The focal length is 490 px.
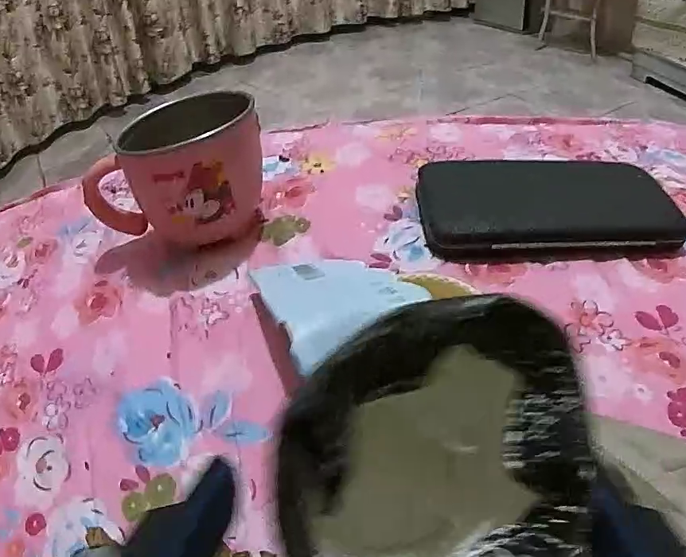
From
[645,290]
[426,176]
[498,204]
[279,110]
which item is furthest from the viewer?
[279,110]

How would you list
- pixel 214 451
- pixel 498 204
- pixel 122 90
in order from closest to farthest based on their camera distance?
1. pixel 214 451
2. pixel 498 204
3. pixel 122 90

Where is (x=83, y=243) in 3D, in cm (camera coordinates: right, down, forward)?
(-17.3, -2.7, 29.7)

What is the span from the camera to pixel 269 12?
6.930 feet

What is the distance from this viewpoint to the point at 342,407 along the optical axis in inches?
3.93

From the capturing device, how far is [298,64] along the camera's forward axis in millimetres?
2034

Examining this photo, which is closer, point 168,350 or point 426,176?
point 168,350

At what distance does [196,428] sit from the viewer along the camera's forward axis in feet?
0.600

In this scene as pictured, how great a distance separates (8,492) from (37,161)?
6.526 feet

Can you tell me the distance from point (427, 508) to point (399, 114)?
5.047 feet

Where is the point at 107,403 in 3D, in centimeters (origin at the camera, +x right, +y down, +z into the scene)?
(-10.6, 5.2, 19.7)

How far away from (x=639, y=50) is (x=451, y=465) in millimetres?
2298

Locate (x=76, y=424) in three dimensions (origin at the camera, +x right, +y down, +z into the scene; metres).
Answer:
(-0.121, 0.061, 0.190)

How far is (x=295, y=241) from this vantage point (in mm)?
261

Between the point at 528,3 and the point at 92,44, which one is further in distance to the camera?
the point at 528,3

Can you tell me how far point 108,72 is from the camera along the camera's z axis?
5.906ft

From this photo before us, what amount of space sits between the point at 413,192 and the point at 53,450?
9.20 inches

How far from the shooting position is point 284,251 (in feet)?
0.843

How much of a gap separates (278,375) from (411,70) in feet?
6.199

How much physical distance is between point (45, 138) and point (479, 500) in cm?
235.5

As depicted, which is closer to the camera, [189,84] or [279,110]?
[279,110]

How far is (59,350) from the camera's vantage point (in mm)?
226

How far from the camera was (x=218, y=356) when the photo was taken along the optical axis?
0.210 metres
